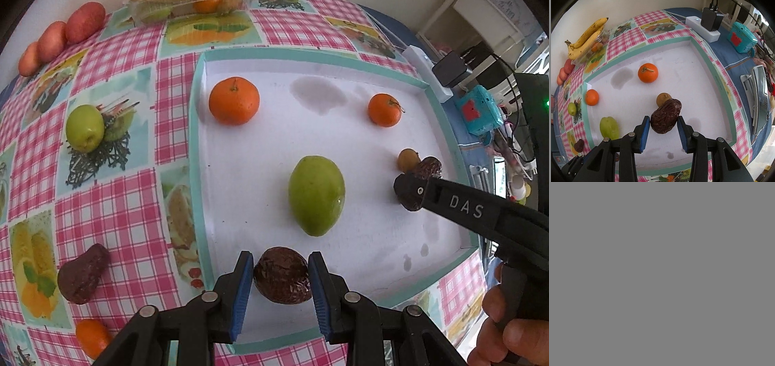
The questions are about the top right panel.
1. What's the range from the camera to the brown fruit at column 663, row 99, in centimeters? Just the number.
13.0
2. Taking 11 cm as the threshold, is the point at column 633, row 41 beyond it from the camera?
yes
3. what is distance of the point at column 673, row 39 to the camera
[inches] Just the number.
5.9
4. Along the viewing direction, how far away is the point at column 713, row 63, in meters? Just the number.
0.161
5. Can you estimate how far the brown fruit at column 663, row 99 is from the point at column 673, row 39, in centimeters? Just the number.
12.6
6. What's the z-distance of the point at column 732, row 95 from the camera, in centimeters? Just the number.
14.0
